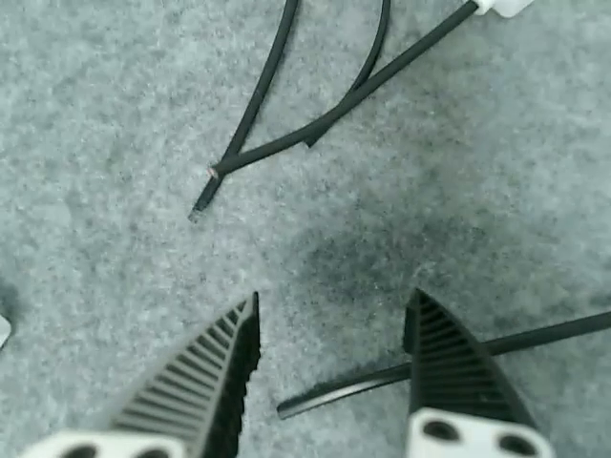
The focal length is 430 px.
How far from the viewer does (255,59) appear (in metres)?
0.156

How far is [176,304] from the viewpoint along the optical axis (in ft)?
0.540

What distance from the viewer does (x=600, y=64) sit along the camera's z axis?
15.4cm

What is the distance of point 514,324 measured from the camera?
16.2cm

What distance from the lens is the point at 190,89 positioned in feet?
0.520

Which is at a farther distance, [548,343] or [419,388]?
[548,343]

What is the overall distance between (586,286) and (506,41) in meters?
0.094

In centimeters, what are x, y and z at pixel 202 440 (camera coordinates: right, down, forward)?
(-1.6, 3.7, 7.6)

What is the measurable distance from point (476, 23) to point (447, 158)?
48 mm

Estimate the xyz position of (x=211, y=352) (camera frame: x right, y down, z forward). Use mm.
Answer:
(-19, 28, 98)

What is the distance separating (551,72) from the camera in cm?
15.5

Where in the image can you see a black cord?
[386,377]

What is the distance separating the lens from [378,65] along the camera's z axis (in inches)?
6.13

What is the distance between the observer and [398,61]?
0.153 metres

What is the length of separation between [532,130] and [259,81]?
0.327 feet

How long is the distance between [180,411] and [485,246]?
12.4cm
